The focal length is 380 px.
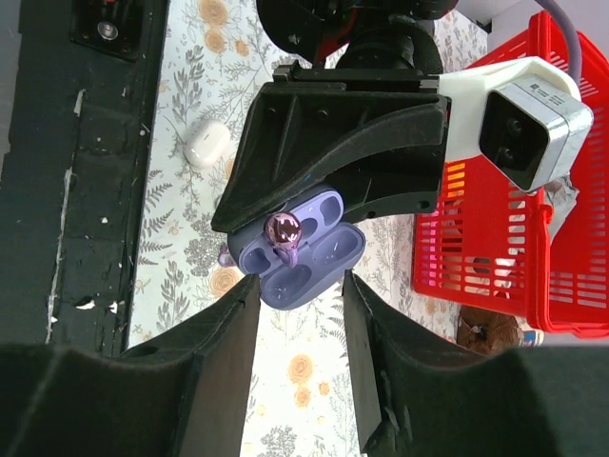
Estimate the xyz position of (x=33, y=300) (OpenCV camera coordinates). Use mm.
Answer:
(-272, 68, 370)

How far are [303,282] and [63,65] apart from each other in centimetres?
38.9

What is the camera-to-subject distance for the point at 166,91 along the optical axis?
453mm

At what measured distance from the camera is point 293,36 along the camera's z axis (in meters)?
0.265

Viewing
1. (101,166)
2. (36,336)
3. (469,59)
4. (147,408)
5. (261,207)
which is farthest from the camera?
(469,59)

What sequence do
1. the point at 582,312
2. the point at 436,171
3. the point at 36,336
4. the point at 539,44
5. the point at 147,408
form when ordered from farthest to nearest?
the point at 582,312 > the point at 539,44 > the point at 36,336 > the point at 436,171 > the point at 147,408

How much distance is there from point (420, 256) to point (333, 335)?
0.713ft

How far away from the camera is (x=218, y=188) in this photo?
48.4cm

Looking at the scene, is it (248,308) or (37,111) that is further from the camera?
(37,111)

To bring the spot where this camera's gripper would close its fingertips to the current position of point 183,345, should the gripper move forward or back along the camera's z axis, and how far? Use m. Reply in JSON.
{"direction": "back", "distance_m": 0.071}

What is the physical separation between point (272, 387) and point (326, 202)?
395 mm

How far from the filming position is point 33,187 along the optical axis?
37.5 centimetres

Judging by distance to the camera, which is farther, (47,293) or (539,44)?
(539,44)

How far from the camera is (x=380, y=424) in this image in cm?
7.7

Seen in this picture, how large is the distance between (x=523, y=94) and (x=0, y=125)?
447mm

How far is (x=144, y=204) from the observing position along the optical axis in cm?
43.3

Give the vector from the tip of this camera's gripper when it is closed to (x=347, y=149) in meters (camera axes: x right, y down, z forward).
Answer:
(0.022, -0.060, 0.032)

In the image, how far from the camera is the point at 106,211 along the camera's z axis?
16.27 inches

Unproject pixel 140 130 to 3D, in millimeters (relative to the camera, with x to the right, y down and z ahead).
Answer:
(-194, -120, 438)

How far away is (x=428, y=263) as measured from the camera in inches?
25.41

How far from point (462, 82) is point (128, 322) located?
15.85 inches

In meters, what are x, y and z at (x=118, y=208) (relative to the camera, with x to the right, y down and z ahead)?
(-0.211, -0.028, 0.420)

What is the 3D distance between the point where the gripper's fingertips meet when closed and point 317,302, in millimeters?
421

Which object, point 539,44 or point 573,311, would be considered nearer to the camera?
point 539,44

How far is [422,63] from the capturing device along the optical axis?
234 mm

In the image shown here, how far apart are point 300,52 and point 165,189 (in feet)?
0.832

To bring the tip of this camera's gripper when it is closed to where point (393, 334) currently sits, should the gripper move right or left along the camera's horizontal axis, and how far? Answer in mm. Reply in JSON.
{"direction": "right", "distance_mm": 22}
